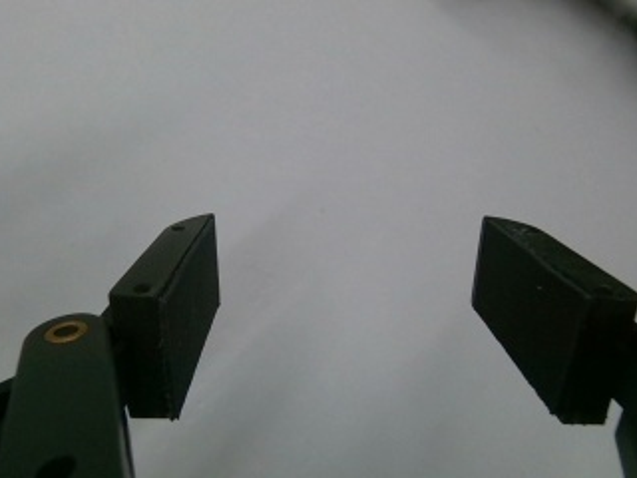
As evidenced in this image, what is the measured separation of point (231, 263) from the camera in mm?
178

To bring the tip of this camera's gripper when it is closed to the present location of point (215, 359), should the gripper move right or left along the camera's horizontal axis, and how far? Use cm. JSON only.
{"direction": "left", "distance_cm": 4.4}

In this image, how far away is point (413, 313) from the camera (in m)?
0.189

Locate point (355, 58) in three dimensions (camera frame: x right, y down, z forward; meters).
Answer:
(0.021, -0.106, 0.254)

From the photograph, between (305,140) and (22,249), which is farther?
(305,140)

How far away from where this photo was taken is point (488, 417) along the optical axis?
0.176 metres

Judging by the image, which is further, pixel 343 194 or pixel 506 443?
pixel 343 194

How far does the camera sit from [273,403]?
15.8cm

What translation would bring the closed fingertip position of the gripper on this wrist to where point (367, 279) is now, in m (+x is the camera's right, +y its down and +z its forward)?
(0.015, 0.016, 0.079)

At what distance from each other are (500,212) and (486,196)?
1.1 centimetres

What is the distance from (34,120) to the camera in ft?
0.606

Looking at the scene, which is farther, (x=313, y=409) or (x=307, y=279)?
(x=307, y=279)

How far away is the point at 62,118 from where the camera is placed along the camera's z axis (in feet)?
0.618

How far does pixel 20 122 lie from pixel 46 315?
0.090m

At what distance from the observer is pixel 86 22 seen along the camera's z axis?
21.6 cm

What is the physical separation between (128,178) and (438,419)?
0.162 metres

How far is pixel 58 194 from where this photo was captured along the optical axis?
17.2 centimetres

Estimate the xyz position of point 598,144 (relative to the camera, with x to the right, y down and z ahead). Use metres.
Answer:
(0.175, -0.059, 0.275)

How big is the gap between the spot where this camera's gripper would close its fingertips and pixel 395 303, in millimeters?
85

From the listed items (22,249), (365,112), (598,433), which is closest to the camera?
(22,249)

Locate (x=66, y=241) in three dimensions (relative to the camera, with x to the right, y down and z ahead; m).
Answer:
(-0.098, 0.001, 0.165)

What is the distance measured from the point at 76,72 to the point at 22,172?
2.34 inches

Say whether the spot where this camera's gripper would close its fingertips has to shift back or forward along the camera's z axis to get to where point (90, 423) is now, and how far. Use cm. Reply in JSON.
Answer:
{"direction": "back", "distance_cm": 6.1}

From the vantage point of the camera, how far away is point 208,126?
206 millimetres

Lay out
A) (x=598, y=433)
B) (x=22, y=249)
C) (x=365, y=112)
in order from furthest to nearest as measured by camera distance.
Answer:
1. (x=365, y=112)
2. (x=598, y=433)
3. (x=22, y=249)

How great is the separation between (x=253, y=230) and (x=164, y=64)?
10.3cm
